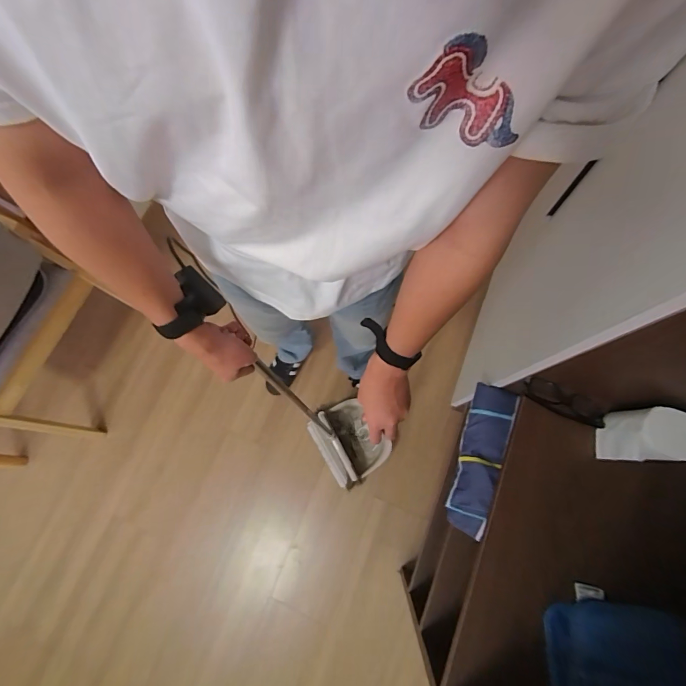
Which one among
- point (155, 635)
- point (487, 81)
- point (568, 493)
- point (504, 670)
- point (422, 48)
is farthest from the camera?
point (155, 635)

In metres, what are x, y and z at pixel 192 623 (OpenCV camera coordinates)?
(-0.465, 0.867, 1.167)

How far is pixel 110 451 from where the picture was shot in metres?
1.353

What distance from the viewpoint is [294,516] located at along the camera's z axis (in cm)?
127.8

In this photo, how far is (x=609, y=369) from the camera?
0.632 meters

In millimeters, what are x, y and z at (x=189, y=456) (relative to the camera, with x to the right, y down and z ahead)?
(-539, 394, 1304)

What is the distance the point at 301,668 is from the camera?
114.2cm

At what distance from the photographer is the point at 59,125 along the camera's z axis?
0.253 metres

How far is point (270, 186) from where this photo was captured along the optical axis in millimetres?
261

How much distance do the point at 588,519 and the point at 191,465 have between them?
1155 millimetres

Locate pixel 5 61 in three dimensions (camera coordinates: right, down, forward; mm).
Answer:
(-180, -151, 194)

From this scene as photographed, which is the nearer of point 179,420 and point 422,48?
point 422,48

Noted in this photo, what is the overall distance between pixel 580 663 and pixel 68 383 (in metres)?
1.728

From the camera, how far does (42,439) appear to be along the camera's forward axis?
1.401 m

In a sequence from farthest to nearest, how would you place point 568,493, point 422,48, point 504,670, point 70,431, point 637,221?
1. point 70,431
2. point 568,493
3. point 504,670
4. point 637,221
5. point 422,48

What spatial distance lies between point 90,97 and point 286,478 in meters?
1.272

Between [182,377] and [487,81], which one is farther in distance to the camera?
[182,377]

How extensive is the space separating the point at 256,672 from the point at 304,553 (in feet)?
1.116

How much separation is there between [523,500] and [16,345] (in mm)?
1247

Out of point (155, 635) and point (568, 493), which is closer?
point (568, 493)

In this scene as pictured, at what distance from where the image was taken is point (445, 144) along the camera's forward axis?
9.33 inches

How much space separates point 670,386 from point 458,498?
0.431 m

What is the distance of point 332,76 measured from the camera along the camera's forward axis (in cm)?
18.6
